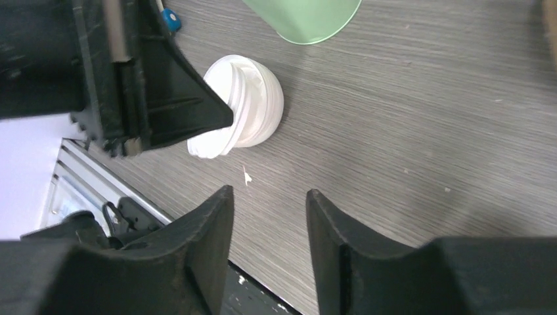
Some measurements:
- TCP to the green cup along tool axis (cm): 17.8
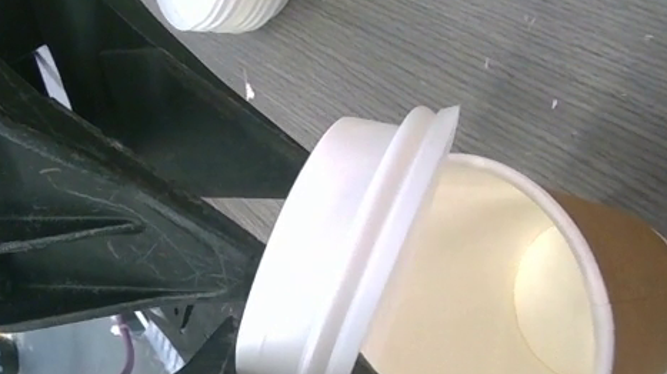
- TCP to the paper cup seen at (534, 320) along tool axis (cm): 3.5
